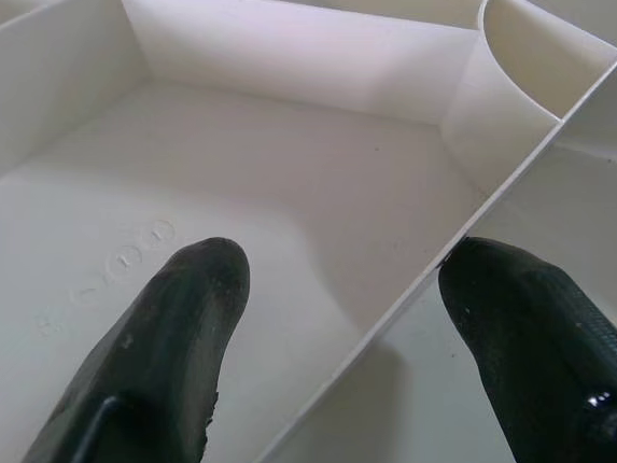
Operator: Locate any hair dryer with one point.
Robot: I can't tell, because I don't see any hair dryer.
Operator: Please report the distance between the lens and the surface at (x=55, y=345). I need it in cm. Use a full sentence.
Robot: The surface at (x=55, y=345) lies at roughly 11.5 cm from the camera.
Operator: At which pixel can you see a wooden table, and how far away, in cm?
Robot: No wooden table in view, so I can't say.
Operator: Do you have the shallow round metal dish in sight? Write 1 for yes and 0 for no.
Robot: 0
Operator: What's the camera depth reading for the thin rib @ (x=446, y=268) (cm)? Use a full sentence.
Robot: By my estimate, the thin rib @ (x=446, y=268) is 9.6 cm from the camera.
